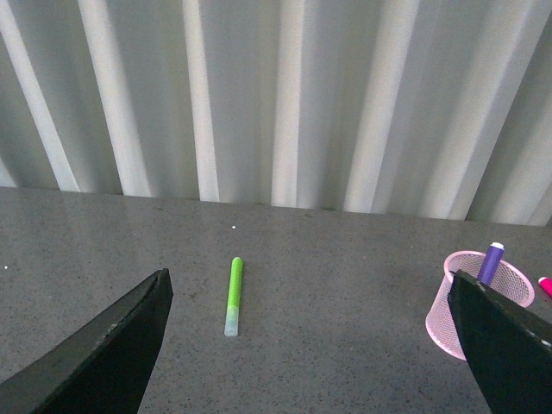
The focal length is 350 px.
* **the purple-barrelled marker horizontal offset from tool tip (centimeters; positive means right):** 25
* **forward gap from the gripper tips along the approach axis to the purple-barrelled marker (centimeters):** 24
